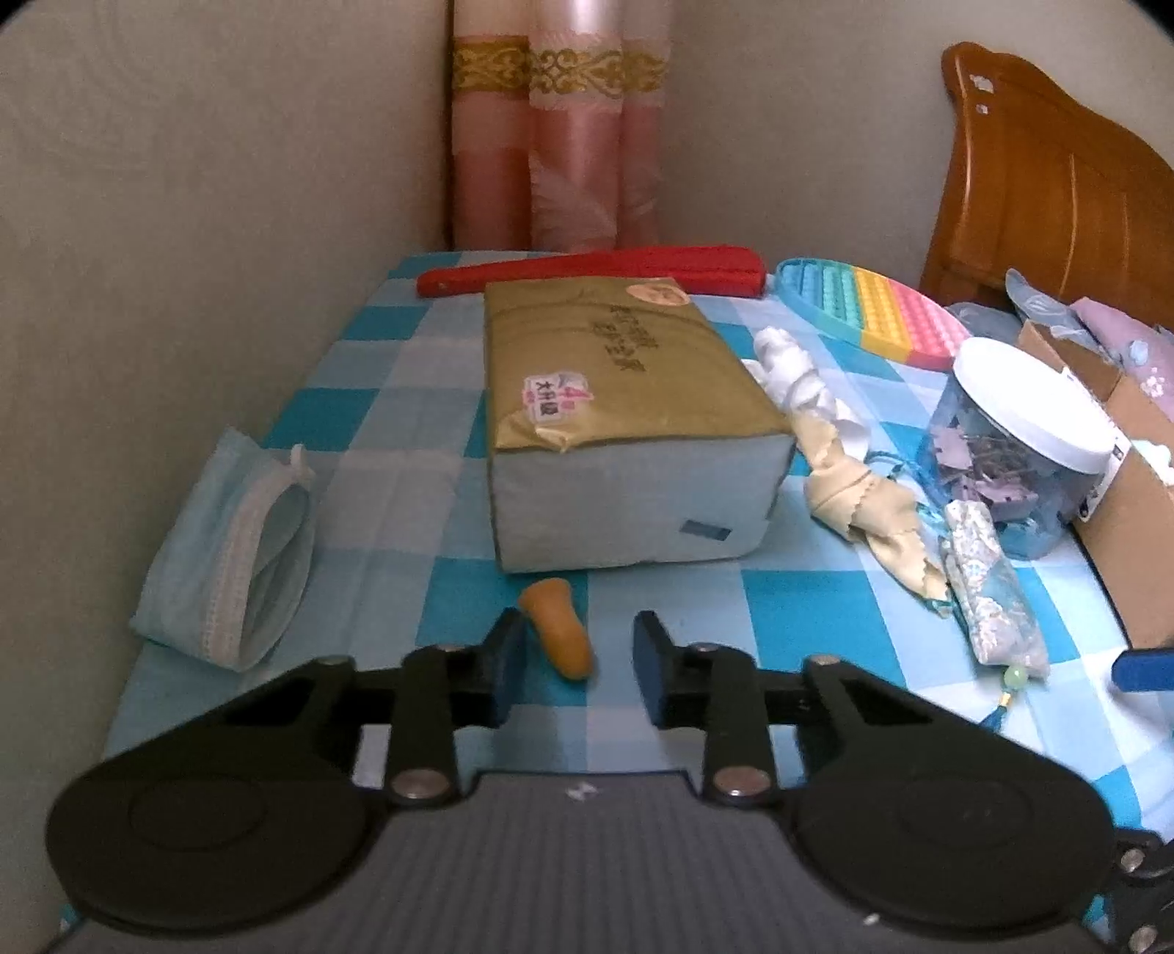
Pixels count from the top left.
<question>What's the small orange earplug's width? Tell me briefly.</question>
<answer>Approximately 1.3 cm.</answer>
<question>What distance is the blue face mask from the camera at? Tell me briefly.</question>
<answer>Somewhere near 14.2 cm.</answer>
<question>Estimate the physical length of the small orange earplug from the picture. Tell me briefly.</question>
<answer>3.2 cm or so.</answer>
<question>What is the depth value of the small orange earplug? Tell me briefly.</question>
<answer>15.9 cm from the camera.</answer>
